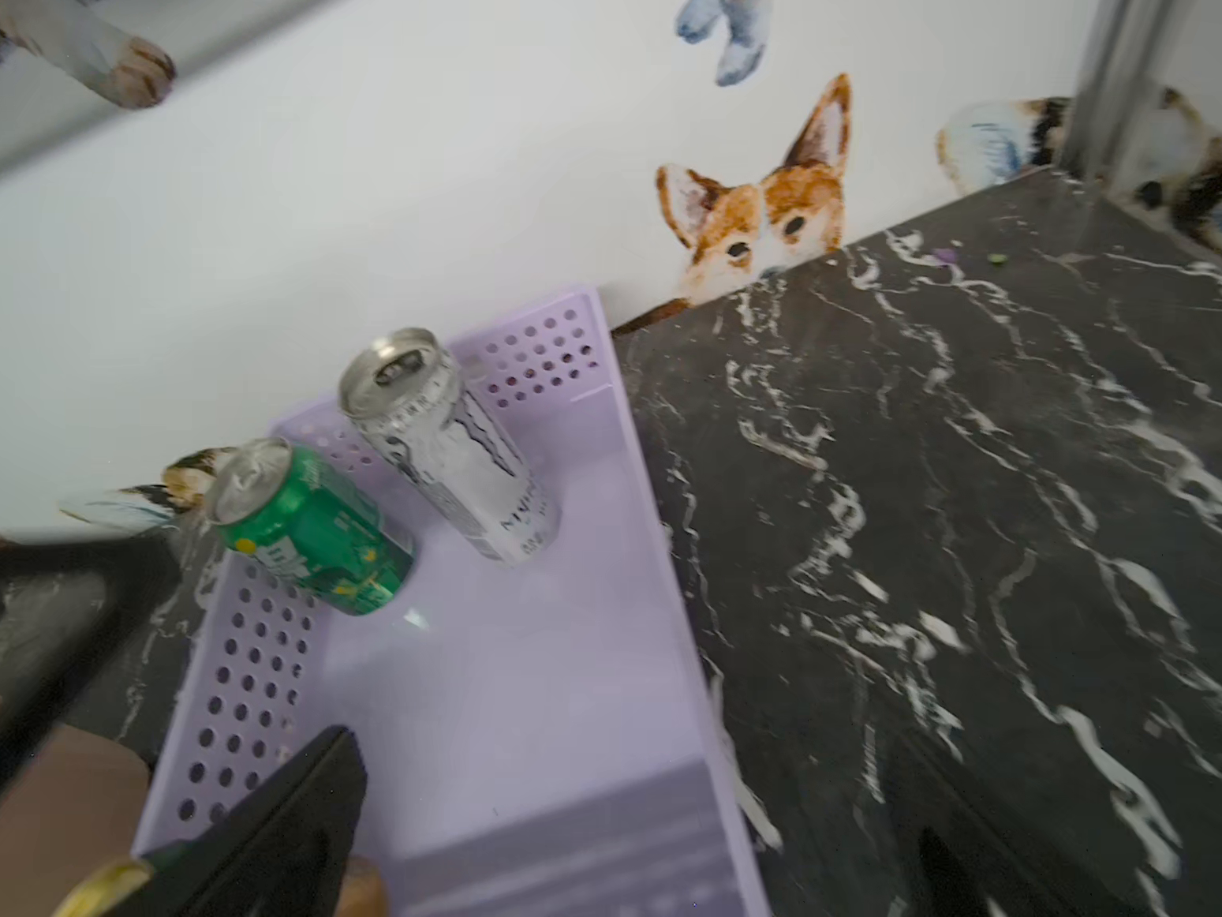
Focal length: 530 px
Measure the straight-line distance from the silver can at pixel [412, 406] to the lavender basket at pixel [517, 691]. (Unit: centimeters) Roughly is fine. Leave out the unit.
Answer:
16
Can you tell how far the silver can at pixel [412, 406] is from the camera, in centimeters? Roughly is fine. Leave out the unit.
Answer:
24
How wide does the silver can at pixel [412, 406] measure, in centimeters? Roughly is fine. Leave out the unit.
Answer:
5
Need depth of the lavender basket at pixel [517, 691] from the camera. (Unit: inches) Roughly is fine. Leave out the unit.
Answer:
12
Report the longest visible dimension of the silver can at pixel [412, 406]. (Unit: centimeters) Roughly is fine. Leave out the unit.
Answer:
15
